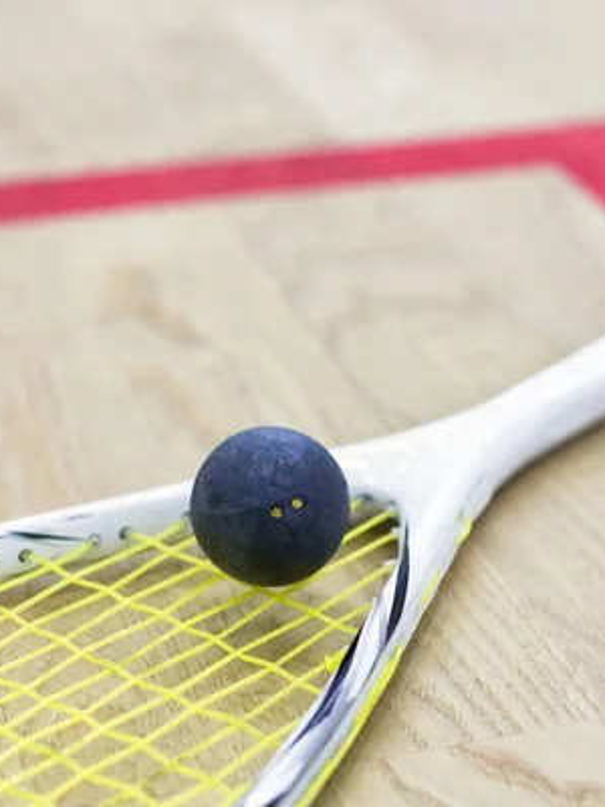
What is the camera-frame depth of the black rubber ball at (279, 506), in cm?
67.8
